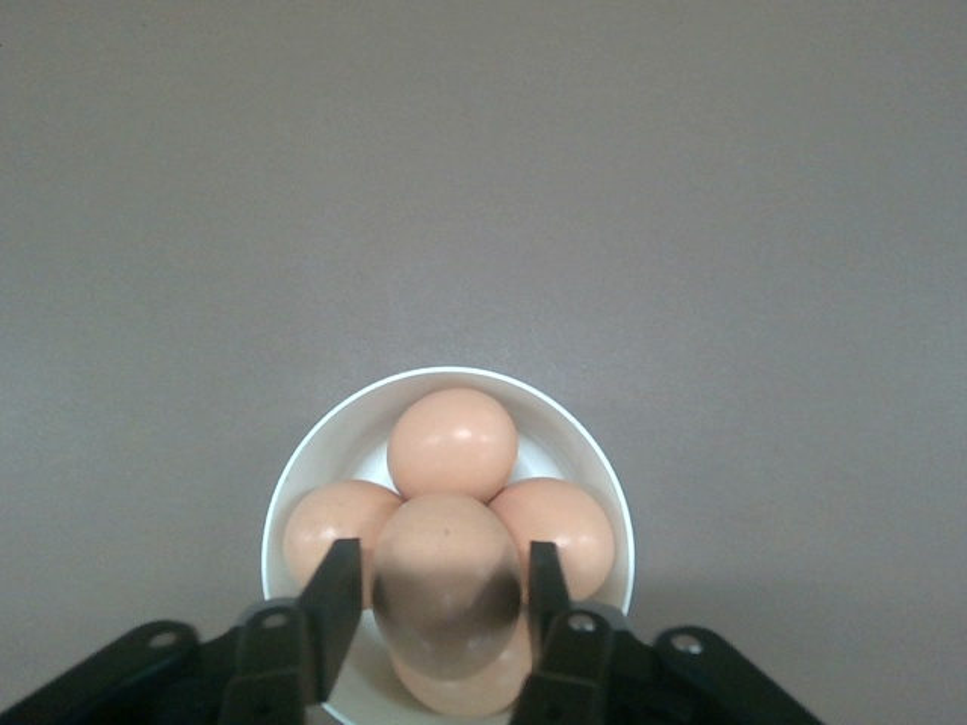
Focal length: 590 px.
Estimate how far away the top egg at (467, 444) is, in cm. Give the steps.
Physical size: about 4.4 cm
Edges: (391, 440), (517, 447)
Size in pixels = sqrt((517 - 391)^2 + (447 - 440)^2) = 126 px
Distance from the camera = focal length * physical size / size in pixels = 590 * 4.4 / 126 = 20.6 cm
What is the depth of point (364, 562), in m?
0.178
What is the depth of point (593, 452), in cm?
19.5
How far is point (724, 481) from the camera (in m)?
0.229
